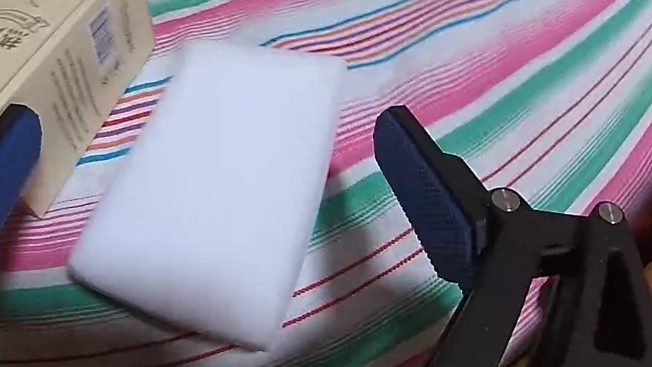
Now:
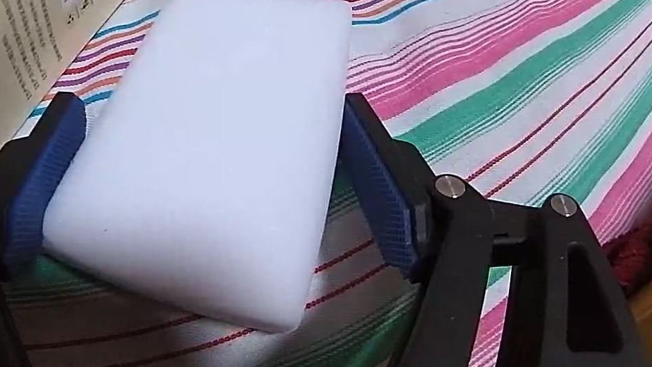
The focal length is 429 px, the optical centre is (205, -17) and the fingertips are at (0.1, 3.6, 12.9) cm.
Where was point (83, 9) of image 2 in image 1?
[115, 70]
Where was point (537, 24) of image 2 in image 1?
[524, 54]
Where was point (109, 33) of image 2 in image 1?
[137, 89]
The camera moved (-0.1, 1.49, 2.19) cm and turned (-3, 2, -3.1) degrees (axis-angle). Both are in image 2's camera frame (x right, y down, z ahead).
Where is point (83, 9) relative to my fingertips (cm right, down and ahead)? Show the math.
In image 1: (115, 70)
Lens distortion: too large to triangulate
Estimated depth ~ 14.2 cm
Right of the camera ~ -4.2 cm
Down from the camera ~ 0.9 cm
From the fingertips = (right, down, depth) - fingertips = (-4.2, 0.9, 14.2) - (0.1, 3.6, 12.9) = (-4.3, -2.7, 1.3) cm
Between the fingers? no
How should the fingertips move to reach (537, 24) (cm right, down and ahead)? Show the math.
In image 1: (524, 54)
Lens distortion: too large to triangulate
Estimated depth ~ 14.7 cm
Right of the camera ~ 14.7 cm
Down from the camera ~ 1.8 cm
From the fingertips = (right, down, depth) - fingertips = (14.7, 1.8, 14.7) - (0.1, 3.6, 12.9) = (14.6, -1.8, 1.8) cm
Between the fingers? no
